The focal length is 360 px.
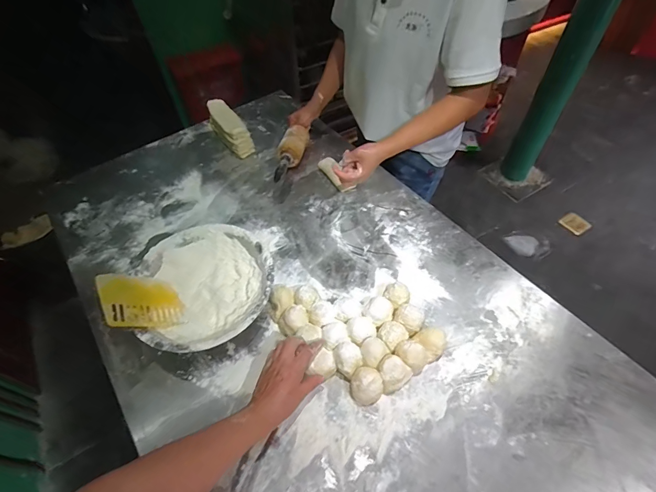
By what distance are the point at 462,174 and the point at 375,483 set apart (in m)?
2.011

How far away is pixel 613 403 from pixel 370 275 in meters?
0.492

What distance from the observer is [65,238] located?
1.020 m

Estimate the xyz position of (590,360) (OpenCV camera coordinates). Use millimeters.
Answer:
(500, 218, 683)

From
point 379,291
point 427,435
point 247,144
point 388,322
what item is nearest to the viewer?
point 427,435

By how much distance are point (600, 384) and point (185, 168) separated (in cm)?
111.3

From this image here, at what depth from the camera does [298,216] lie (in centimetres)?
91.9

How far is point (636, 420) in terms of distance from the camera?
0.620 m

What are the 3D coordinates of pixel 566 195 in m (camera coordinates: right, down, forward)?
(1.362, -0.289, 2.056)

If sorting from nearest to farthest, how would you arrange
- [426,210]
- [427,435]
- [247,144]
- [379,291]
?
[427,435] → [379,291] → [426,210] → [247,144]

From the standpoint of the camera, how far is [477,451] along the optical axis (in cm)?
59.2

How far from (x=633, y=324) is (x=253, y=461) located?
1724 mm

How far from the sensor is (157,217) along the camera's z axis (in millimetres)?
953

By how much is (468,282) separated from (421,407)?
294mm

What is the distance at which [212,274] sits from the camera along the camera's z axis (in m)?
0.819

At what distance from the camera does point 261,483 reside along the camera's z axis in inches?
22.72

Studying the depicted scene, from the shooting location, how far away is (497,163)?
2.184m

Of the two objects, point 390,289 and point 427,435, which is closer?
point 427,435

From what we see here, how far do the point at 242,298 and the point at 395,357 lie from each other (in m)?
0.330

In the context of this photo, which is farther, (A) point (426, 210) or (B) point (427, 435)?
(A) point (426, 210)

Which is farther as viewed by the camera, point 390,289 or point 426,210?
point 426,210

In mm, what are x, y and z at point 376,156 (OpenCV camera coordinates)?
(110, -201, 804)

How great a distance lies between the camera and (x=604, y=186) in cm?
204.2
